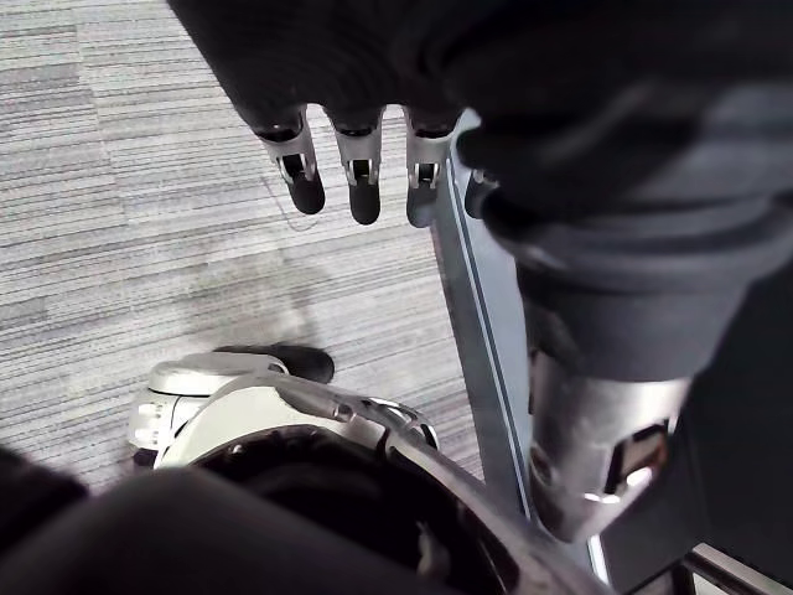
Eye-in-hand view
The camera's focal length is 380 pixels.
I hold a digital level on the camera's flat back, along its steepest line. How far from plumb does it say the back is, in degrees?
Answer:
roughly 75°
